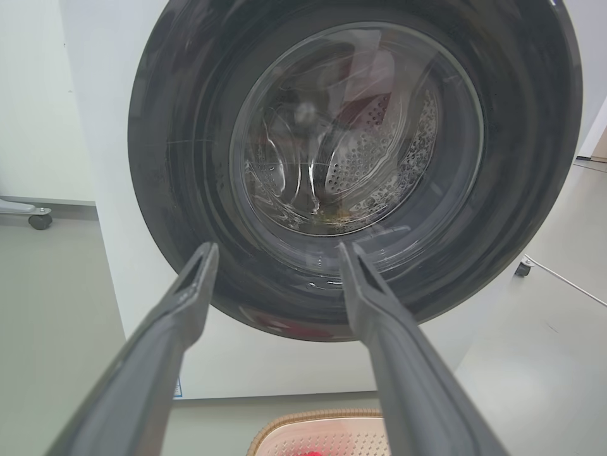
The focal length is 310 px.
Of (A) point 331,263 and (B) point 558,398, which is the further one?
(B) point 558,398

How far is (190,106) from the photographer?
30.1 centimetres

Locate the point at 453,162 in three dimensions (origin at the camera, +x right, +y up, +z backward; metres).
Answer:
(0.197, 0.086, -0.425)

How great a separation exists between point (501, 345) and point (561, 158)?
2.077 ft

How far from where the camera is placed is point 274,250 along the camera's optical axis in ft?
1.389

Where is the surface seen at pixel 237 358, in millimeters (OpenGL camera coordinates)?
(-118, -235, -536)

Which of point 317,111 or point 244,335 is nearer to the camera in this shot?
point 317,111

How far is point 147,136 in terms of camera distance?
0.304m

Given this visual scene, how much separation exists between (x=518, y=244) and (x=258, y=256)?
0.354 meters

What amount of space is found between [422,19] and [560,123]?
0.199 metres

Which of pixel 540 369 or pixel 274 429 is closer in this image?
pixel 274 429

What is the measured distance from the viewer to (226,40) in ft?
0.925

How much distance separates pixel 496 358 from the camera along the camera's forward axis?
79.0 cm

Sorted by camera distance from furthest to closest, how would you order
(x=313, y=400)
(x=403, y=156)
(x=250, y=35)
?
1. (x=313, y=400)
2. (x=403, y=156)
3. (x=250, y=35)

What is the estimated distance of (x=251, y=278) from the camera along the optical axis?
42.3 cm

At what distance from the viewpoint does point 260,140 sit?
0.374 metres

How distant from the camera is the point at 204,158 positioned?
1.095ft

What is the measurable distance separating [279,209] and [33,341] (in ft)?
1.910

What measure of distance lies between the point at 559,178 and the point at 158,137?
0.475 m

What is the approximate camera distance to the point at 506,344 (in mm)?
840

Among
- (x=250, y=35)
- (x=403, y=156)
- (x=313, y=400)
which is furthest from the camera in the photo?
(x=313, y=400)

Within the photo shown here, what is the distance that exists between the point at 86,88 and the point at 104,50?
45mm

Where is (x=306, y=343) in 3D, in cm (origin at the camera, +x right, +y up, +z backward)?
(0.7, -21.2, -56.0)
